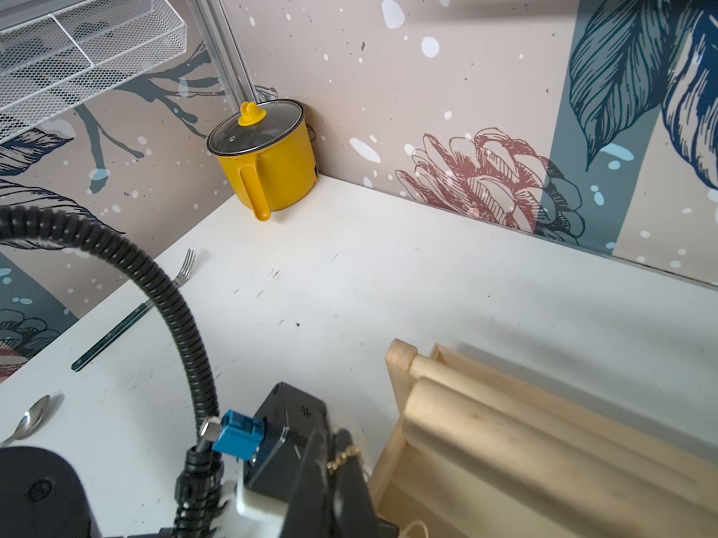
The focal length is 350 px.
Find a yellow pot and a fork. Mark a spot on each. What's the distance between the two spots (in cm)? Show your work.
Yellow pot: at (261, 147), depth ≈ 53.4 cm
Fork: at (184, 273), depth ≈ 56.3 cm
Difference in the image plane ≈ 22.1 cm
Depth difference = 56.3 - 53.4 = 2.9 cm
Distance = √(difference in the image plane² + depth difference²) = √(22.1² + 2.9²) = 22.3 cm
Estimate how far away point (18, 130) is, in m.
0.432
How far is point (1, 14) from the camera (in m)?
0.413
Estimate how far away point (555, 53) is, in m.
0.357
